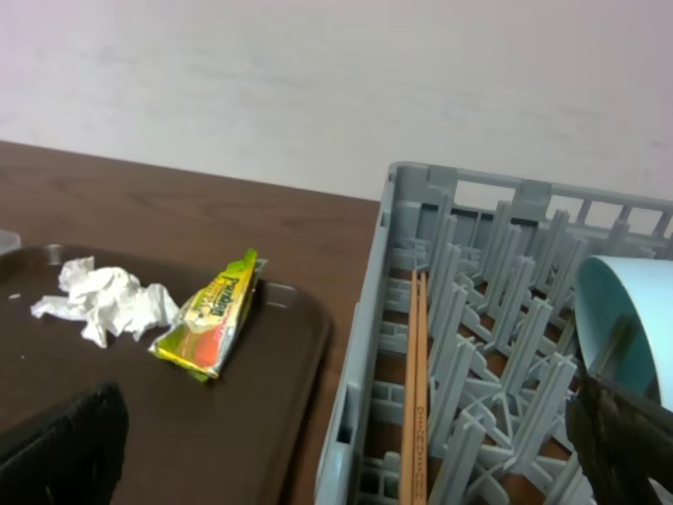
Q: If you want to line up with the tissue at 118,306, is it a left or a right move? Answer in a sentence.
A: To reach the tissue at 118,306, the hand has to go left.
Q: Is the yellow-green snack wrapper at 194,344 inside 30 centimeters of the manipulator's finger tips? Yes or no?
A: yes
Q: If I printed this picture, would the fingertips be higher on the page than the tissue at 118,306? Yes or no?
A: No.
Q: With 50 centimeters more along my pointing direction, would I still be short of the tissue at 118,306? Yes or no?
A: no
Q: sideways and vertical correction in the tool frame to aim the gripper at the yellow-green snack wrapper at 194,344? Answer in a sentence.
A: The sideways and vertical offset from the gripper's axis to the yellow-green snack wrapper at 194,344 is 10.6 centimeters left and 12.4 centimeters down.
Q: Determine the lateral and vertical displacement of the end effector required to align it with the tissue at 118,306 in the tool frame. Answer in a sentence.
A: To center the tissue at 118,306 on the tool axis, the gripper moves 17.6 centimeters left and 11.6 centimeters down.
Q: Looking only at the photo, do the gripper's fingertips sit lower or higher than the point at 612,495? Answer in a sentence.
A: The gripper's fingertips are higher in the photo.
